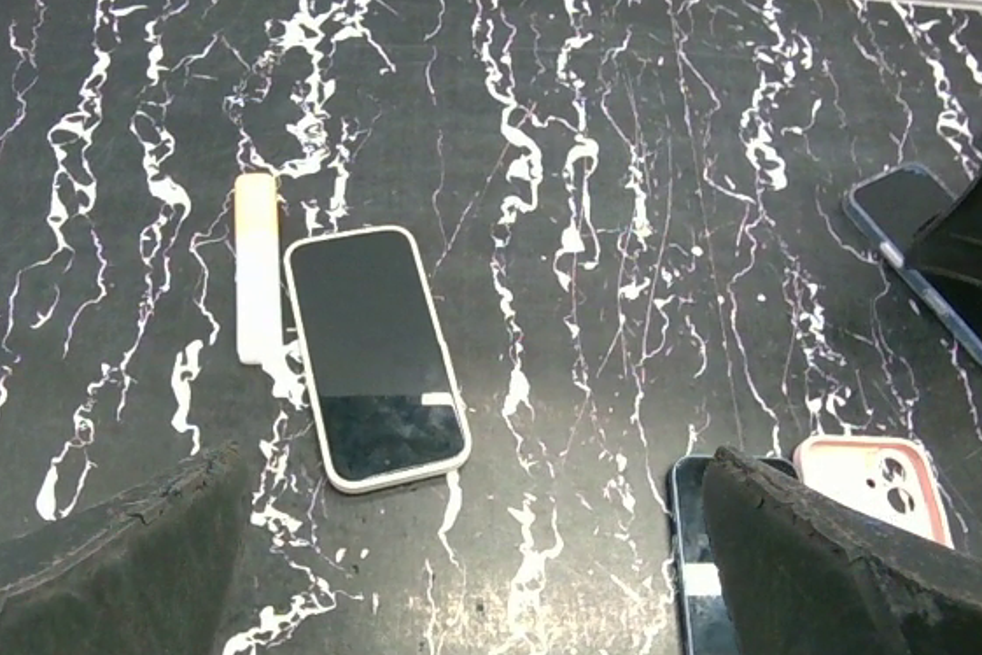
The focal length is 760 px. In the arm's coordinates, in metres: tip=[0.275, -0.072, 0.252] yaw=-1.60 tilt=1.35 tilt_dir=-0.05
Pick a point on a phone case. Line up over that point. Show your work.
Phone case: pixel (863, 470)
Going straight down, the gripper lands at: (417, 635)
Gap right in the image: about 0.241 m
Gap up in the image: about 0.090 m
Image right, in the arm's axes = (cos(yaw), sin(yaw)) = (cos(-1.60), sin(-1.60)) = (-0.029, -1.000)
Image up, in the arm's axes = (-sin(yaw), cos(yaw)) = (1.000, -0.029)
Move = gap right * image right + gap up * image up = 0.241 * (-0.029, -1.000) + 0.090 * (1.000, -0.029) = (0.083, -0.244) m
New position = tip + move = (0.275, -0.072) + (0.083, -0.244) = (0.358, -0.316) m
Length of the move = sqrt(0.083^2 + (-0.244)^2) = 0.258 m
Lined up before the move (within 0.02 m)? 0.258 >= 0.02, so no
